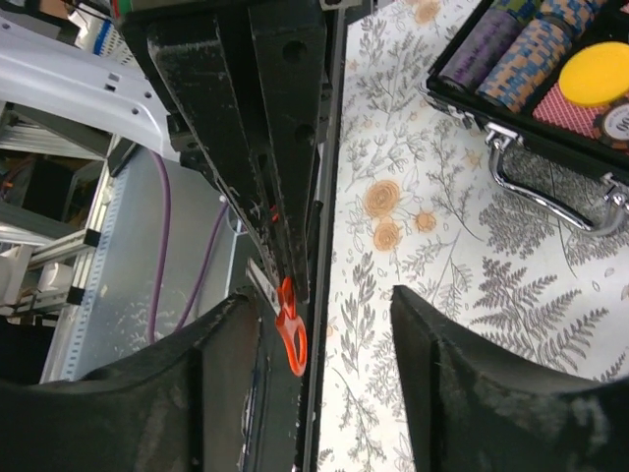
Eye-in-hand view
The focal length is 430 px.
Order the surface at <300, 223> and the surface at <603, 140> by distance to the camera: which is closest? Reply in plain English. When the surface at <300, 223> and the surface at <603, 140> are compared by distance to the camera, the closer is the surface at <300, 223>.
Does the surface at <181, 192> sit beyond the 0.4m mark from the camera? Yes
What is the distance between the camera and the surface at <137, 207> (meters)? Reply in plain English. The camera sees the surface at <137, 207> at a depth of 0.726m.
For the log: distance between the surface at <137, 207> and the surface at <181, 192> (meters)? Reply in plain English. Going straight from the surface at <137, 207> to the surface at <181, 192> covers 0.125m.
